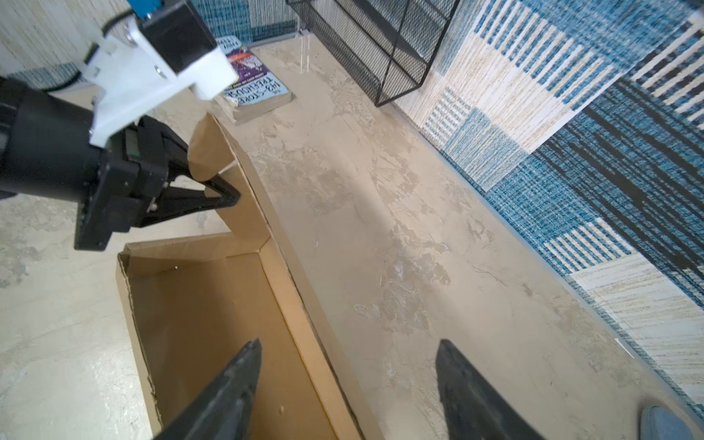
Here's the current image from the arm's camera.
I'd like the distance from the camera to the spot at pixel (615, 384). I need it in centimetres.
Approximately 39.4 centimeters.
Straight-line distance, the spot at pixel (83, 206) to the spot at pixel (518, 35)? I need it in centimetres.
My estimate is 54.9 centimeters.
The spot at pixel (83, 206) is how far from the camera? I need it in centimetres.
Close to 15.3 centimeters.
